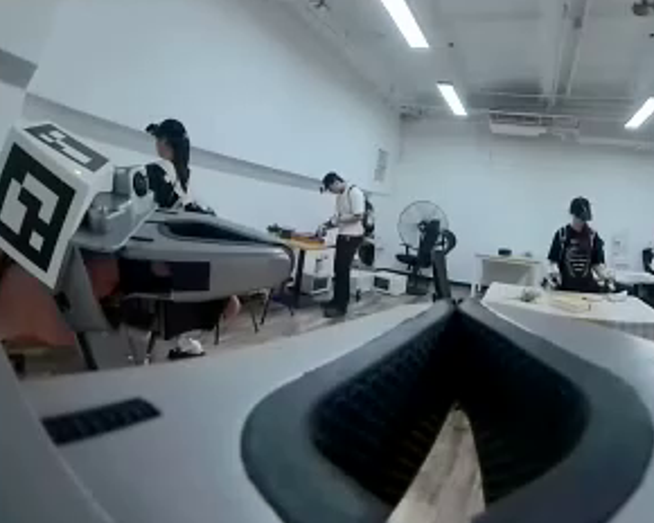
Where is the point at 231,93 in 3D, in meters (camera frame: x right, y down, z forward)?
(-1.026, -1.550, 3.215)

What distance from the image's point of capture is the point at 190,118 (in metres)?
2.980

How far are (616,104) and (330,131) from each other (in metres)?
4.850

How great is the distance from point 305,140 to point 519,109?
366.3cm

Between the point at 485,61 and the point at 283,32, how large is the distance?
277.4 centimetres

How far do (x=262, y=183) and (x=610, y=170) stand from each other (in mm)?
5614

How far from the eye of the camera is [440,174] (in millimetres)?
6119

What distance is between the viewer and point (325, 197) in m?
5.041

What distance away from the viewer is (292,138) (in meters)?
4.095

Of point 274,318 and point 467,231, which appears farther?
point 467,231

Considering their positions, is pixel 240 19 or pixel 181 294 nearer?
pixel 181 294

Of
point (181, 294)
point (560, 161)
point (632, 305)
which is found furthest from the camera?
point (560, 161)

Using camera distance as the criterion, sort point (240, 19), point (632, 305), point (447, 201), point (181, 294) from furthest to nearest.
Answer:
point (447, 201), point (240, 19), point (632, 305), point (181, 294)

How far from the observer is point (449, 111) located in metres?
5.829

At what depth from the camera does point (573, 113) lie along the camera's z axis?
4.236 meters

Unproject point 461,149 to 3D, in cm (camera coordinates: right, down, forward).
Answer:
(245.6, -203.1, 585.2)

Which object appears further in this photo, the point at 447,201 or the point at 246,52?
the point at 447,201

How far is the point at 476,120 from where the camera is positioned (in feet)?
18.454

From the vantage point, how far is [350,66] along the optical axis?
4512mm

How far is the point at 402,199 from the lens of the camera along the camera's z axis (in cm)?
658.0

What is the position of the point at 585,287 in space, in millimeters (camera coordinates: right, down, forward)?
(2114, 372, 2443)

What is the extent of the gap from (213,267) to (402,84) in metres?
5.873

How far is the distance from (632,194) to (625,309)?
418.6 centimetres
